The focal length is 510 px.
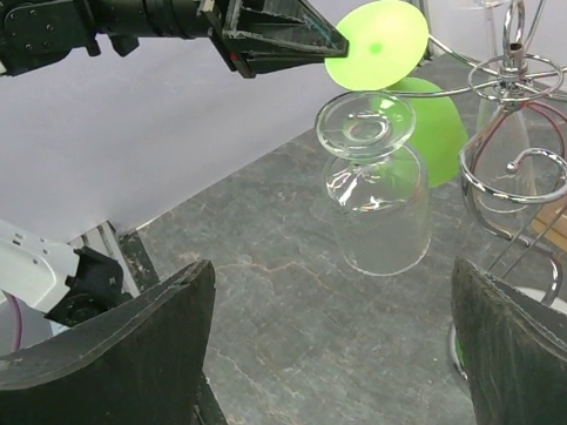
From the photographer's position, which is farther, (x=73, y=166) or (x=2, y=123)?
(x=73, y=166)

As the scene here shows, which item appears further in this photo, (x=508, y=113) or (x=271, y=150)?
(x=271, y=150)

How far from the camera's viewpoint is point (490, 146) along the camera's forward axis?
13.45 inches

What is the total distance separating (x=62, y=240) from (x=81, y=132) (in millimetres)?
200

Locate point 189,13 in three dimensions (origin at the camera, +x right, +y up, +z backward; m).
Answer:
(-0.069, 0.148, -0.384)

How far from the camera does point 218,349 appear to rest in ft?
2.093

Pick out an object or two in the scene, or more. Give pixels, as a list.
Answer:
- clear glass (375, 187)

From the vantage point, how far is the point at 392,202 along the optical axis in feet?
0.987

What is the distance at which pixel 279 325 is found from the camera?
63.2 cm

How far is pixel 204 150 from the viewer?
37.67 inches

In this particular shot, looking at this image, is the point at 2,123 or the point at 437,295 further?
the point at 2,123

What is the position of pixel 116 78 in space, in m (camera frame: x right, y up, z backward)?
(-0.259, 0.211, -0.825)

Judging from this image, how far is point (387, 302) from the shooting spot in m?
0.603

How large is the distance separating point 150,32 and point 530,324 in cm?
39.3

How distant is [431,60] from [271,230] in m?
0.511

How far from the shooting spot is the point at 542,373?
0.261 feet

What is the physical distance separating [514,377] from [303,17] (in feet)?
1.069

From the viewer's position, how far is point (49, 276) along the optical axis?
0.555m
